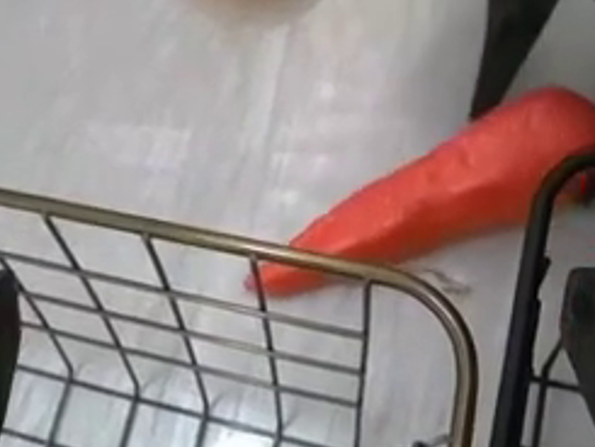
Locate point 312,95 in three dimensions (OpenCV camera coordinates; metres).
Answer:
(0.006, -0.057, 0.351)

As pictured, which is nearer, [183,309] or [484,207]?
[484,207]

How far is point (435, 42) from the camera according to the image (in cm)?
35.5

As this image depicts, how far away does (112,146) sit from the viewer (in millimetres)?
349

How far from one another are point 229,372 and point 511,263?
0.12 meters

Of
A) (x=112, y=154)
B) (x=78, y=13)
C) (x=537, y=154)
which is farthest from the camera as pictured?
(x=78, y=13)

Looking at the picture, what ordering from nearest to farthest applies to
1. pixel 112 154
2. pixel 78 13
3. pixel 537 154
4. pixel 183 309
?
1. pixel 537 154
2. pixel 183 309
3. pixel 112 154
4. pixel 78 13

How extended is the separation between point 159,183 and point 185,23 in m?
0.08

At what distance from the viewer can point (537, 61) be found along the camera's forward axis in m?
0.35

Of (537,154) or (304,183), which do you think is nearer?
(537,154)

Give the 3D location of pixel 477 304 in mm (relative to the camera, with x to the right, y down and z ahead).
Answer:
(68, 31, 312)

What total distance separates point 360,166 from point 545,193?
0.485 ft

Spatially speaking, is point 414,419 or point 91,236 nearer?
point 414,419

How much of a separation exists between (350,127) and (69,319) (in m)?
0.14

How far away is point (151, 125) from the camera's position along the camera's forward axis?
1.151 feet

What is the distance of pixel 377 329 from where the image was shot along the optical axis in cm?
31.1

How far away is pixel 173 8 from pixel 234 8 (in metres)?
0.03

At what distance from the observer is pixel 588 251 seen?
1.035 ft

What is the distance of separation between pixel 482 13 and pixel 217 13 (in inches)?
4.80

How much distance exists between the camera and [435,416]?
29.9 cm

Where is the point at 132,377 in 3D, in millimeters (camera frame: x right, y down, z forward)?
(-64, 59, 302)

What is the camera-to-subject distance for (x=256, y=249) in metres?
0.19

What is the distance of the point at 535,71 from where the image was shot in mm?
346
